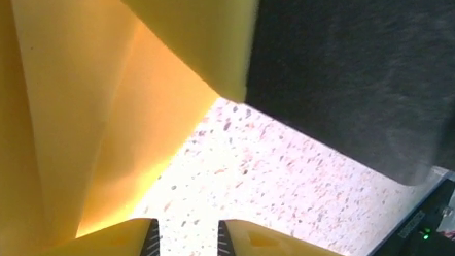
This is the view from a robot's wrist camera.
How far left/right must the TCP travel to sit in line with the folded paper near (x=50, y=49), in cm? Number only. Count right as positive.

-2.8

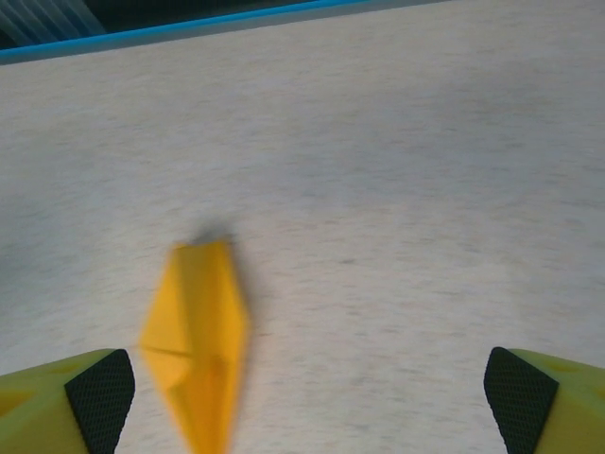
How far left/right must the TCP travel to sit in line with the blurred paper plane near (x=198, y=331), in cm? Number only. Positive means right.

-8.7

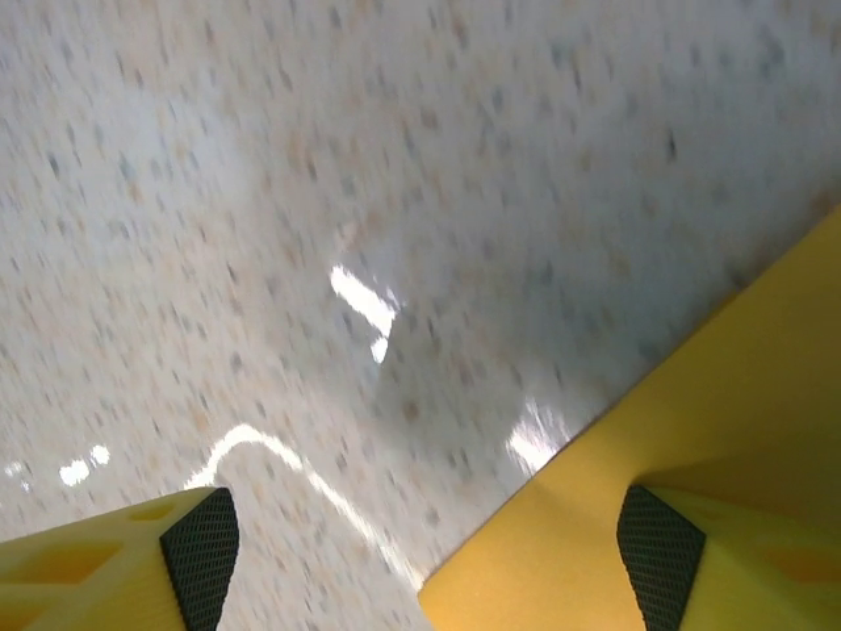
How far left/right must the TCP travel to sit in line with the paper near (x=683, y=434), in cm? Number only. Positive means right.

4.2

